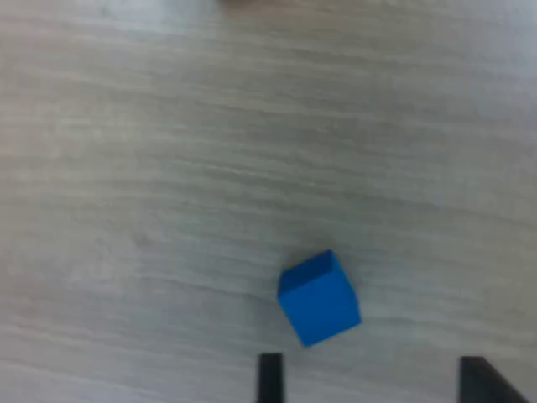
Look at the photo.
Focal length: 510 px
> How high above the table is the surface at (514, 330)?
It's 0 in up.
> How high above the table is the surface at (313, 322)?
It's 1 in up.
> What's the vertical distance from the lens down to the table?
The camera is at 8 in.
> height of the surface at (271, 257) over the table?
Its height is 0 in.
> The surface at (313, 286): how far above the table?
Its height is 1 in.
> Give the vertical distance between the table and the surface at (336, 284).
It's 1 in up.
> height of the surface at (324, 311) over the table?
Its height is 1 in.
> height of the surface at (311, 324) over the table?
It's 1 in up.
